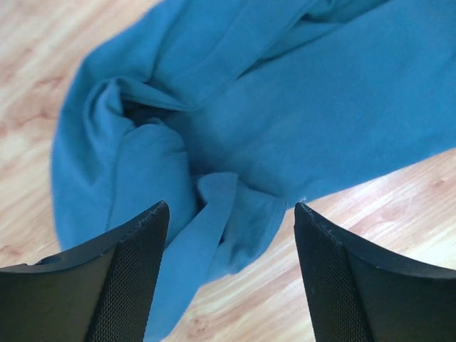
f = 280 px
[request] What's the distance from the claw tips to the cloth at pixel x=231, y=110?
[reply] 13.5 centimeters
